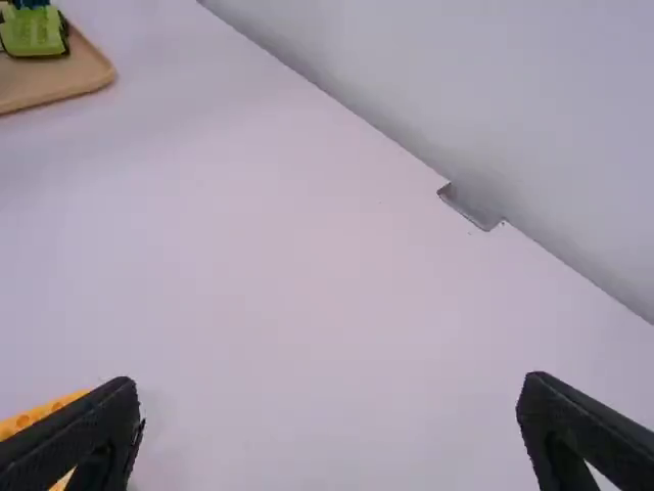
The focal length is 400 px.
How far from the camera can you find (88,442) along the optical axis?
2.98 inches

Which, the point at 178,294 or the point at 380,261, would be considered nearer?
the point at 178,294

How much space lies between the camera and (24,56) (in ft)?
1.488

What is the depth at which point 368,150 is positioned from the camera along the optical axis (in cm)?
43.2

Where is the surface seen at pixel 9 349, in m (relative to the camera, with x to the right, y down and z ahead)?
(-0.204, 0.064, 0.254)

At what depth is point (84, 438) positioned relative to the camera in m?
0.074

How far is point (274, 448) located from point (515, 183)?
32.1 centimetres

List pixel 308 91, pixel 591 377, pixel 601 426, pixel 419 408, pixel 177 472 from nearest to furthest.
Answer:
pixel 601 426 < pixel 177 472 < pixel 419 408 < pixel 591 377 < pixel 308 91

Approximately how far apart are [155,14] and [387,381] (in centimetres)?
59.2

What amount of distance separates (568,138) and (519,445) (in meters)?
0.247

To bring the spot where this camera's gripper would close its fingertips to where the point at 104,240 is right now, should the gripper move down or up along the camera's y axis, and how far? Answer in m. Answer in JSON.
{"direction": "up", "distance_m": 0.042}

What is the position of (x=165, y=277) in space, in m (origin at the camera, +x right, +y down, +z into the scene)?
(-0.123, 0.021, 0.302)

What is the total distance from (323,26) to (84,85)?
27.7cm

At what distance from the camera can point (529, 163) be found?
370 millimetres

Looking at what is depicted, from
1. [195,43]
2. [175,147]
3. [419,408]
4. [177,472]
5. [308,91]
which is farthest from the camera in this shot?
[195,43]

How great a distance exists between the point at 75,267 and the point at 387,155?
1.012ft

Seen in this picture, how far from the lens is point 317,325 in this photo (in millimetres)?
293

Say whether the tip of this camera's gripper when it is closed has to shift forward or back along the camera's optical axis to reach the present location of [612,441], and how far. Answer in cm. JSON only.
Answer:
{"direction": "back", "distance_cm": 3.0}

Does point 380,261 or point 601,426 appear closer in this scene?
point 601,426

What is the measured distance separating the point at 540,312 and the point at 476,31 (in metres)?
0.249

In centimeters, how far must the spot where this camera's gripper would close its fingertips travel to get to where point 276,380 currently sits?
18.0

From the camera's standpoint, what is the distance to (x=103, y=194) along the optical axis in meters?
0.346

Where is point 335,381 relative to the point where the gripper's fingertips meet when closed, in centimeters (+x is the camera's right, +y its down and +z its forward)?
(0.4, 5.3, 17.4)

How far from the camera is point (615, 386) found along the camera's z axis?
11.50 inches

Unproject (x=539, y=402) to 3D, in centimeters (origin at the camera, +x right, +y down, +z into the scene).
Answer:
(4.6, 3.3, 8.6)

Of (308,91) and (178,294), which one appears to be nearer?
(178,294)

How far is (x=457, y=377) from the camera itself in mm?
281
